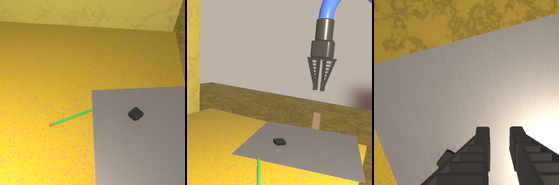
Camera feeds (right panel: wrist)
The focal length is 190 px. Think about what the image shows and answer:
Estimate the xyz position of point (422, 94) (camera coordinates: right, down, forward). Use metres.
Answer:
(-0.069, 0.003, 0.315)

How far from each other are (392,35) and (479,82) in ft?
3.26

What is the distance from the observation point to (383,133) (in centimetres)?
33.2

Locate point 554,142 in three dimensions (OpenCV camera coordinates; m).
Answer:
(0.148, 0.084, 0.312)

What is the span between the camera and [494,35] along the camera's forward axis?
0.29 meters

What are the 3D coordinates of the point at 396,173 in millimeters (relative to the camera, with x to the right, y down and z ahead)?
(-116, 137, 344)

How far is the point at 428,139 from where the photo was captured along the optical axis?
1.078 ft

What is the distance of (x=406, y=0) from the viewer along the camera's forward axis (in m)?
1.10

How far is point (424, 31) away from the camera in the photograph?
1127 millimetres

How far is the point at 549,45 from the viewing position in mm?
285

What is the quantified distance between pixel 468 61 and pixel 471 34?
2.808ft

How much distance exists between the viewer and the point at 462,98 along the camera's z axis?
1.021 feet

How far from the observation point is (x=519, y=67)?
0.967 ft

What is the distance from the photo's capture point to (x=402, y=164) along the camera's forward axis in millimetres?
340
